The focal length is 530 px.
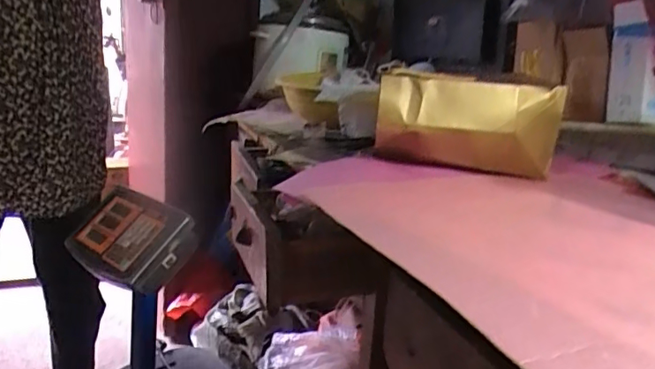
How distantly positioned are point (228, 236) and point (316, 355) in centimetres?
86.1

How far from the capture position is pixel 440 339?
0.548 m

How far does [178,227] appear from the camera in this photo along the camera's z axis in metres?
0.804

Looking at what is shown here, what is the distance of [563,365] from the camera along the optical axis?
32.4 centimetres

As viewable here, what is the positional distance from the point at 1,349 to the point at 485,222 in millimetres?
1488

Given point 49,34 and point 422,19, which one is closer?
point 49,34

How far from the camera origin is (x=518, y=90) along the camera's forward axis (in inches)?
29.87

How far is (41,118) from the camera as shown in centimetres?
89.5

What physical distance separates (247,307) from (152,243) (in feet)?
2.145

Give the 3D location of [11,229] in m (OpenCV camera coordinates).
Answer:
(-0.950, 0.137, 1.590)

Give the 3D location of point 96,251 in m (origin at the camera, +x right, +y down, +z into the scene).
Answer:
(-0.372, 0.107, 0.852)

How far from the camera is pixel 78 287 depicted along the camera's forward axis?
1.266m

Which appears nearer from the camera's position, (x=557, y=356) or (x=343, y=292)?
(x=557, y=356)

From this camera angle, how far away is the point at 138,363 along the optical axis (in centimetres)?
92.6

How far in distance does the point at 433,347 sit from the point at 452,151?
323 millimetres

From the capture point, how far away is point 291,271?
76.7 centimetres

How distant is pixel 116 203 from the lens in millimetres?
903

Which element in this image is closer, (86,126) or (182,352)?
(86,126)

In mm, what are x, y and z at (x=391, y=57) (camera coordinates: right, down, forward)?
(194, -384, 1602)

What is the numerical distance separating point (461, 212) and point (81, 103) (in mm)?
730

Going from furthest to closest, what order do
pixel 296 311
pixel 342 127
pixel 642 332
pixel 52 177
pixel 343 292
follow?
pixel 296 311
pixel 342 127
pixel 52 177
pixel 343 292
pixel 642 332

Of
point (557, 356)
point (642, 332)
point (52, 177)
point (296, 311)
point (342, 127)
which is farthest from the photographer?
point (296, 311)

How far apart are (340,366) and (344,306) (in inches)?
12.80
